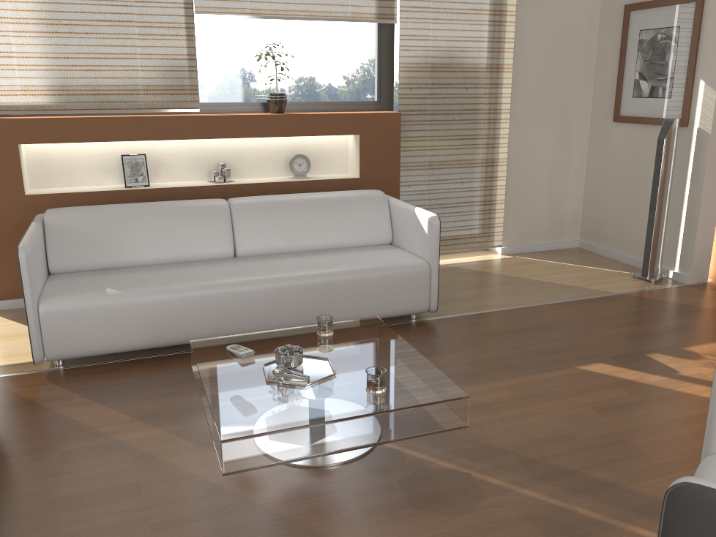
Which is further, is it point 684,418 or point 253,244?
point 253,244

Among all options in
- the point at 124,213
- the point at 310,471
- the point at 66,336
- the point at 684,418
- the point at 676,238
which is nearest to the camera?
the point at 310,471

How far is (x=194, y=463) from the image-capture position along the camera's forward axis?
2.48 meters

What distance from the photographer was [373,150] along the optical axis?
480 centimetres

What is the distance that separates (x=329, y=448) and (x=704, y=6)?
13.2ft

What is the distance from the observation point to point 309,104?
488 cm

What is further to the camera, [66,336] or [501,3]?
[501,3]

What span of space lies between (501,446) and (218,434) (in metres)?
1.15

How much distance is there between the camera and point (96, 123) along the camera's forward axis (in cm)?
411

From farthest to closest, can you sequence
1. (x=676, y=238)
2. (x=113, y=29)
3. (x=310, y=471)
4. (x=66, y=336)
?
(x=676, y=238), (x=113, y=29), (x=66, y=336), (x=310, y=471)

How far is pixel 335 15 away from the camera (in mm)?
4539

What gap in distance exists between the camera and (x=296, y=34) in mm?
4740

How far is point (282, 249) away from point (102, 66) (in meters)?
1.63

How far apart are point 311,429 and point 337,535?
0.34 metres

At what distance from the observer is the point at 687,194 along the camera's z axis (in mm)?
4649

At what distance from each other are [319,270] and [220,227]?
0.73 m

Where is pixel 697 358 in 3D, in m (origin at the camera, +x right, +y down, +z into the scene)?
(1.79, 0.48, 3.42)

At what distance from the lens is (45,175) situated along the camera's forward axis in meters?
4.31

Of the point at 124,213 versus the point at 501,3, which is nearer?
the point at 124,213

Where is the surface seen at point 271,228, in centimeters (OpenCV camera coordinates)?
(-54, -25, 406)

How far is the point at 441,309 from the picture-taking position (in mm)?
4173

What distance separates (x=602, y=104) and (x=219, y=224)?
11.0ft

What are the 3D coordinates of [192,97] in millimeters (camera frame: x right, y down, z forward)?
(-1108, -1147, 4350)
